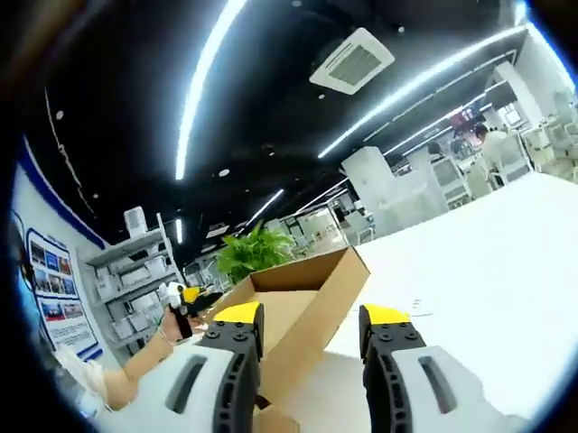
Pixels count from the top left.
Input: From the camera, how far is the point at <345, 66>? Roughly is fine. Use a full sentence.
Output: The depth of the point at <345, 66> is 66 in.
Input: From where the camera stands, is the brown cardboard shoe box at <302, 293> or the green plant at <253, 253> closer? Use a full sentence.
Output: For the brown cardboard shoe box at <302, 293> versus the green plant at <253, 253>, closer to the camera is the brown cardboard shoe box.
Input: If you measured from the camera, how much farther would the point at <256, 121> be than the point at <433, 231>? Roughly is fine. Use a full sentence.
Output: The range offset of the point at <256, 121> beyond the point at <433, 231> is 72 in.
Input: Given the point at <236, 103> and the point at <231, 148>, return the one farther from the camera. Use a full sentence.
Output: Between the point at <236, 103> and the point at <231, 148>, the more distant from the lens is the point at <231, 148>.
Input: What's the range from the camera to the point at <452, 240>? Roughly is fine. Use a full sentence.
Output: The point at <452, 240> is at a depth of 16 in.
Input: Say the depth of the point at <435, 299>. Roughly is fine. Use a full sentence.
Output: Looking through the camera, the point at <435, 299> is about 10 in away.
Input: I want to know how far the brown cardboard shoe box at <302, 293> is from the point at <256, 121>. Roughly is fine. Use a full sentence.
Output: The Euclidean distance from the brown cardboard shoe box at <302, 293> to the point at <256, 121> measures 107 in.
